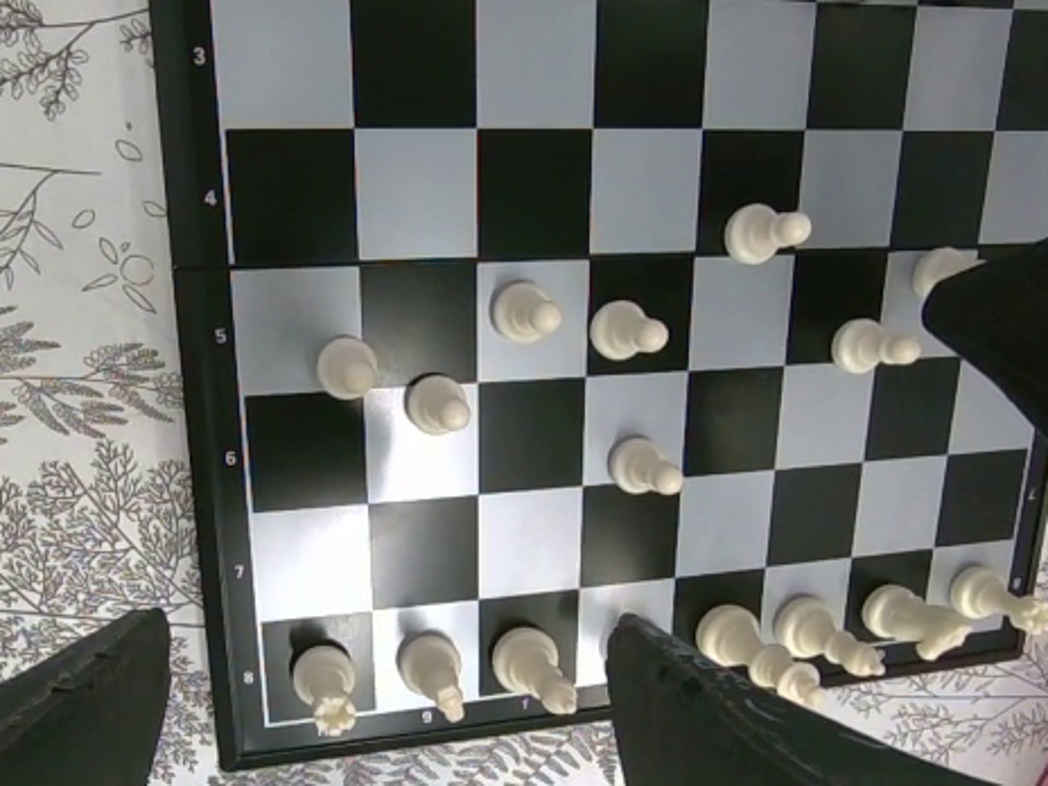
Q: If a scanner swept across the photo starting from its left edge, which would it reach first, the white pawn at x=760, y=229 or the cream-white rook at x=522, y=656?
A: the cream-white rook
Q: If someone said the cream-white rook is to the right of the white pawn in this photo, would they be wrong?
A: yes
